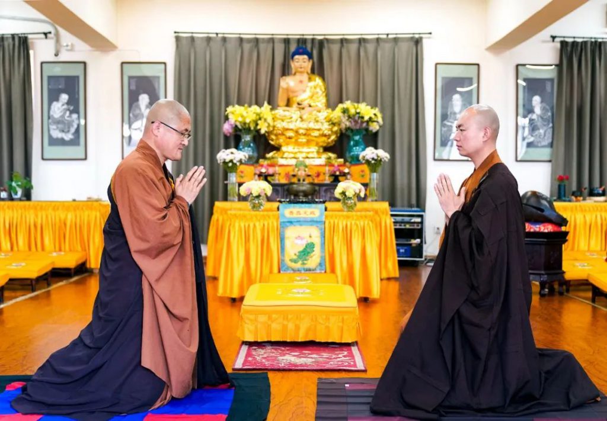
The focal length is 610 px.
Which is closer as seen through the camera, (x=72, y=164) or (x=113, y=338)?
(x=113, y=338)

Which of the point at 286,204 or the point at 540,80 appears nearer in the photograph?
the point at 286,204

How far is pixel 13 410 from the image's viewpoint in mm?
2451

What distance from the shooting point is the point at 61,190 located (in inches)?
297

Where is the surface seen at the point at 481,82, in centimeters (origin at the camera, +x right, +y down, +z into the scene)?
(218, -158, 746)

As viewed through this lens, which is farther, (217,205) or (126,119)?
(126,119)

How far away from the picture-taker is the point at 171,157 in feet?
8.55

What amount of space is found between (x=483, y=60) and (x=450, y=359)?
5.80 m

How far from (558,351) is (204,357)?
1578 millimetres

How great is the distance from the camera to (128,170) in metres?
2.42

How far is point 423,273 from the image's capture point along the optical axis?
6434 mm

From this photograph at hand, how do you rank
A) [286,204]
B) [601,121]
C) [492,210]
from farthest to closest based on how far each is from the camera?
[601,121]
[286,204]
[492,210]

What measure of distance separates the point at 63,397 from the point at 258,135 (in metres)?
5.16

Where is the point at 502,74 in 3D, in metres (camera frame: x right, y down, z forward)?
(2.44, -1.67, 7.43)

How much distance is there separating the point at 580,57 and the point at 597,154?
3.93ft

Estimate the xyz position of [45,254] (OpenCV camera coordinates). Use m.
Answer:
(-2.57, 0.44, 6.04)

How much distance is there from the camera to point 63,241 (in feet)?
20.9

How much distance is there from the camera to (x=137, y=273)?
247cm

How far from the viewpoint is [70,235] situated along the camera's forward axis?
636cm

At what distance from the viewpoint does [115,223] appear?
248cm

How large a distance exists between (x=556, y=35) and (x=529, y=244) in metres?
3.47

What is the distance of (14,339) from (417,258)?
4.44 metres

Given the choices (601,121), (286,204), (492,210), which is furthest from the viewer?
(601,121)
